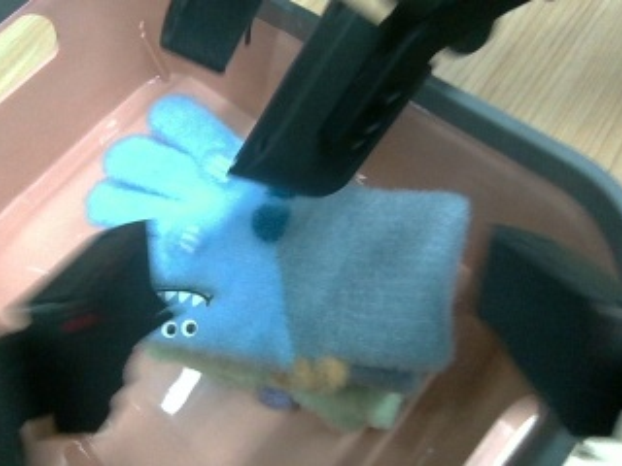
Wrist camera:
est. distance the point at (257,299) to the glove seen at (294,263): 1.6 cm.
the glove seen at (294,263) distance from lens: 13.4 cm.
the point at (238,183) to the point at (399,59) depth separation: 7.0 cm.
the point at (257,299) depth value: 13.2 cm.
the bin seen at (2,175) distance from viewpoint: 22.2 cm.
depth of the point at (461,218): 12.8 cm.
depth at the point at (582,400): 6.5 cm.
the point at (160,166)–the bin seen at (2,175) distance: 13.9 cm.
